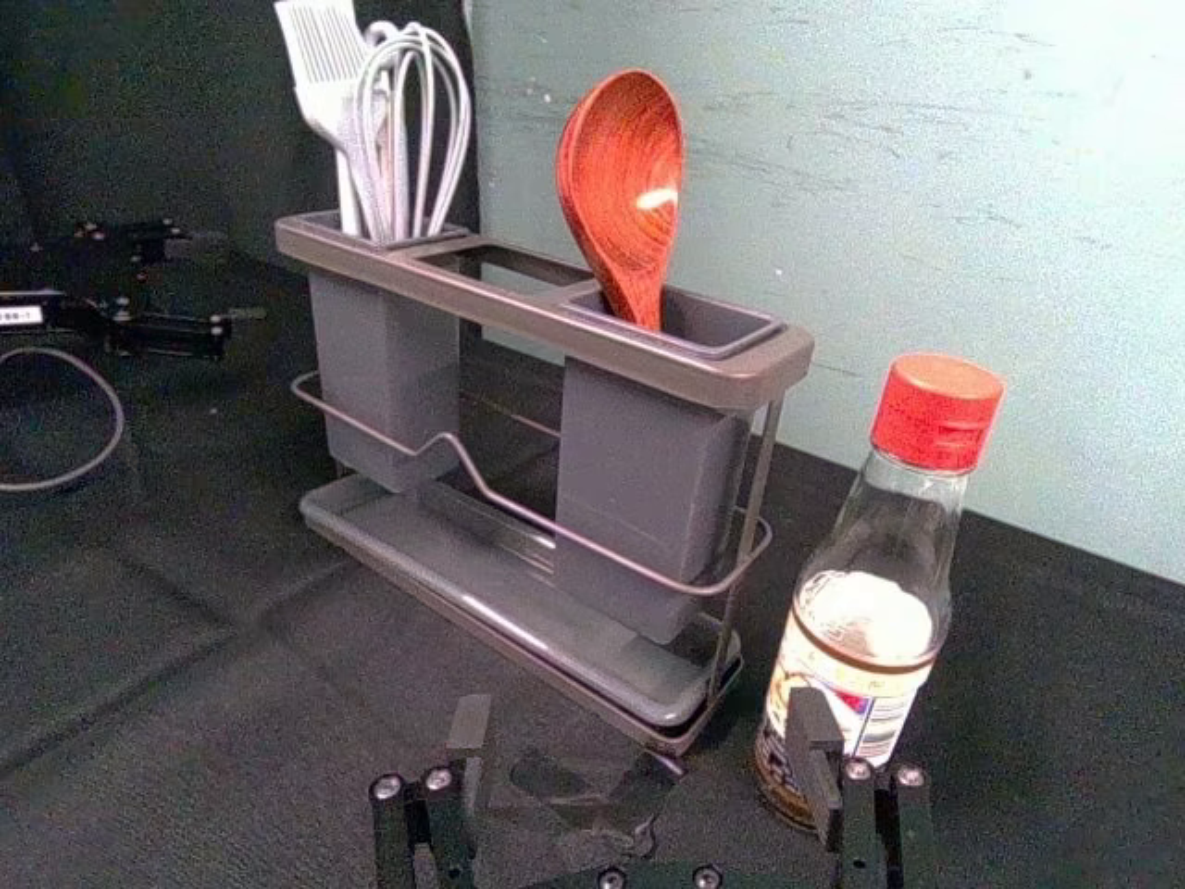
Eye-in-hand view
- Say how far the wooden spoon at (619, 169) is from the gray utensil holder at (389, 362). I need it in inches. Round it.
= 5
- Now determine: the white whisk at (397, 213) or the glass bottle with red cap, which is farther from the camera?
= white whisk
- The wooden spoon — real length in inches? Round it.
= 3
